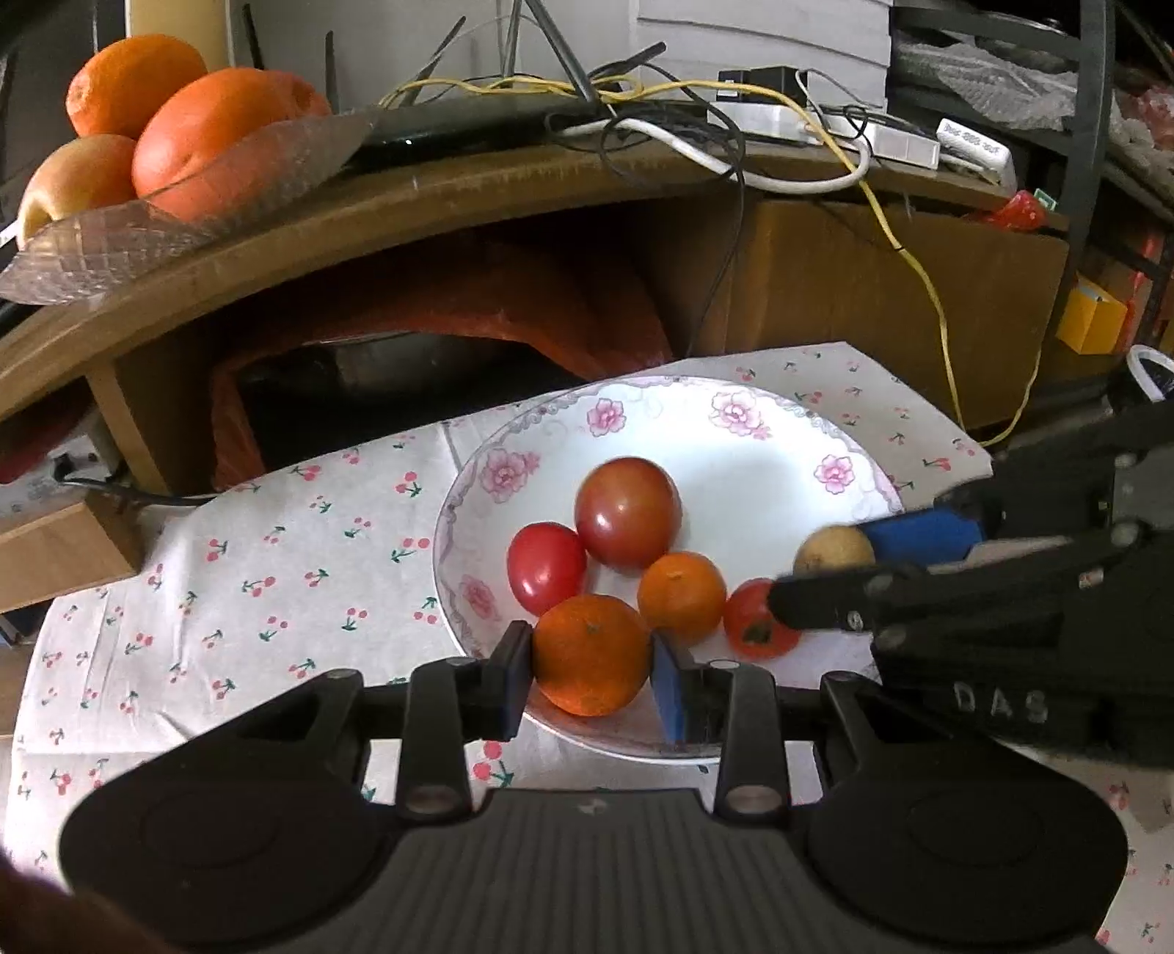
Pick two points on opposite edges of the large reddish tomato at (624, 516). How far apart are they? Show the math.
Actual size: about 4.0 cm
Endpoints: (581, 542), (675, 486)
Size in the image = sqrt((675 - 581)^2 + (542 - 486)^2) = 109 px
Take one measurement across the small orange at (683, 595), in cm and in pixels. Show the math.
Actual size: about 3.1 cm
Endpoints: (643, 572), (721, 617)
Size in the image = sqrt((721 - 643)^2 + (617 - 572)^2) = 90 px
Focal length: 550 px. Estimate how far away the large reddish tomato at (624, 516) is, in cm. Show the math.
Distance from the camera = focal length * actual size / size in the image = 550 * 4.0 / 109 = 20.2 cm
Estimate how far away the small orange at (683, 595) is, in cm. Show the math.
Distance from the camera = focal length * actual size / size in the image = 550 * 3.1 / 90 = 18.9 cm
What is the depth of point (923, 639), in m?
0.092
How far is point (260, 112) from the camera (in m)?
0.157
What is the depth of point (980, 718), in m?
0.078
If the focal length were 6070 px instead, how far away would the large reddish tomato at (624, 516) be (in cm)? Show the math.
Distance from the camera = focal length * actual size / size in the image = 6070 * 4.0 / 109 = 222.8 cm
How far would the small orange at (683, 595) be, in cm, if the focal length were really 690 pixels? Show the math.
Distance from the camera = focal length * actual size / size in the image = 690 * 3.1 / 90 = 23.8 cm
